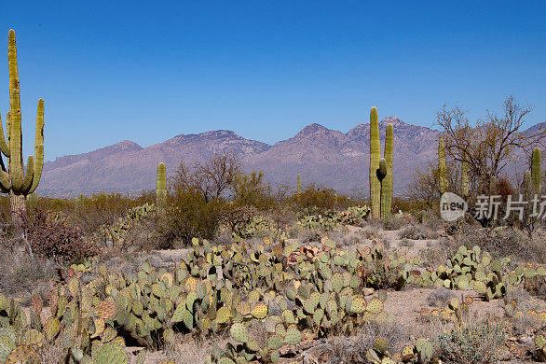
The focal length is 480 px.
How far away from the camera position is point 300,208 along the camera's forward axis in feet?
70.3

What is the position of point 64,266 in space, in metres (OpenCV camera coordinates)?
(-4.19, 1.70, 9.65)

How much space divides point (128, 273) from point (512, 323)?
585 centimetres

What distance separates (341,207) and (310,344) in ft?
59.7

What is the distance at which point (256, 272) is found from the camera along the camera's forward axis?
25.3ft

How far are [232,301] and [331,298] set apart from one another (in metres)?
1.22

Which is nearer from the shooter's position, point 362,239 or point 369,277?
point 369,277

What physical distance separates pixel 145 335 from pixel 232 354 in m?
1.10

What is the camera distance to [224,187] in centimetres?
1930

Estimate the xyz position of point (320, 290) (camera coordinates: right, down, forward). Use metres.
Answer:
(0.68, 1.58, 6.95)

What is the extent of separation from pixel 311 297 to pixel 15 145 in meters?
12.5

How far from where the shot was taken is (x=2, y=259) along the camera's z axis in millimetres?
9367

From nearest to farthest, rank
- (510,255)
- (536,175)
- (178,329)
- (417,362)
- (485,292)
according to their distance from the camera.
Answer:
(417,362), (178,329), (485,292), (510,255), (536,175)

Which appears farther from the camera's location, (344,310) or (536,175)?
(536,175)

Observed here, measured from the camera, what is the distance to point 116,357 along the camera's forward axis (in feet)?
11.1

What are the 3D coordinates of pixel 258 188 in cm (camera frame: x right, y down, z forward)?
(-58, 26, 1956)

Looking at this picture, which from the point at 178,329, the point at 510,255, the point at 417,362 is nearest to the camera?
the point at 417,362

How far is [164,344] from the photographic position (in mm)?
5314

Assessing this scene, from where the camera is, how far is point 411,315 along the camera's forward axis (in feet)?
21.2

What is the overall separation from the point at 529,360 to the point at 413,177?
2279 centimetres

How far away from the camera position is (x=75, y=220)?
17.1m

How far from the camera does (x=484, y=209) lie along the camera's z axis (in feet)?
53.4

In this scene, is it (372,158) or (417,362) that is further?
(372,158)
